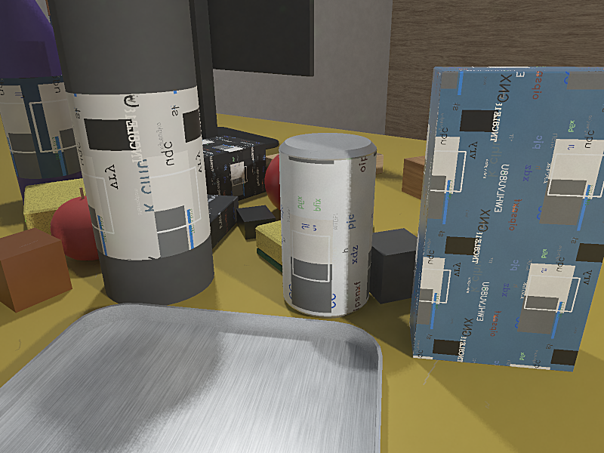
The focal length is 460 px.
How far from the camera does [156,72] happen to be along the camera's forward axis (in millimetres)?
290

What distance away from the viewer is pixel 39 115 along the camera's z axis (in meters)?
0.50

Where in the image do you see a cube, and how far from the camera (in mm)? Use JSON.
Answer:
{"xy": [392, 265], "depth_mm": 336}

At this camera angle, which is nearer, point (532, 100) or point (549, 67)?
point (532, 100)

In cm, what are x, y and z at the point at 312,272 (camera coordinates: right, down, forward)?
(0.7, 3.2, 31.2)

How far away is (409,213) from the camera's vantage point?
52.2cm

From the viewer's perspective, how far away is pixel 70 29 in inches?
10.82

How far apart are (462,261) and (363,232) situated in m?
0.07

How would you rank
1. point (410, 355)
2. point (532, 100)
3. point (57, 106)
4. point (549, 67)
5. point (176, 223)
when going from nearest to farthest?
point (532, 100)
point (549, 67)
point (410, 355)
point (176, 223)
point (57, 106)

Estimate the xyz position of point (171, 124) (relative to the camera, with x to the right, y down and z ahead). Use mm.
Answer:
(-87, -68, 306)

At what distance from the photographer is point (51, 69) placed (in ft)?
1.63

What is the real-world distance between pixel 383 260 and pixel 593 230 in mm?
133

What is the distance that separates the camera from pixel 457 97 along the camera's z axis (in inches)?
8.86

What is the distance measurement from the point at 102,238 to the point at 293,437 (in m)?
0.20

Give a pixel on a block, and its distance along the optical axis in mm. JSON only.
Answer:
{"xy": [32, 269], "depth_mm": 342}

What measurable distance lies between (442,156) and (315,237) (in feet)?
0.33

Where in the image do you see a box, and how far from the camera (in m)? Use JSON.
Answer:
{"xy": [510, 215], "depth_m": 0.243}

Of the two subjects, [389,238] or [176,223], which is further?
[389,238]

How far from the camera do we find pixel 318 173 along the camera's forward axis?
0.932 feet

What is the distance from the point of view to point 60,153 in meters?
0.53
